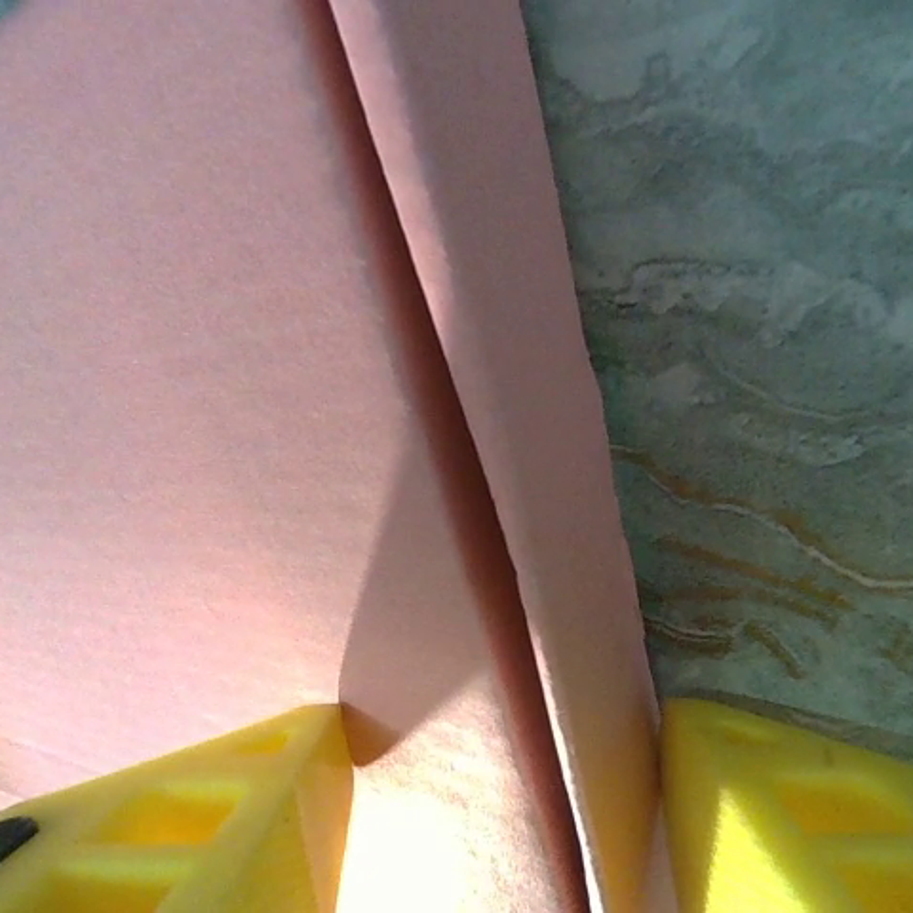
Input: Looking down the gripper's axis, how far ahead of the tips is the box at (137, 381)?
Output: 0.027m
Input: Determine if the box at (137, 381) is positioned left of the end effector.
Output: Yes
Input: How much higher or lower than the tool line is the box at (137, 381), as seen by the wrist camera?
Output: Up by 0.038m
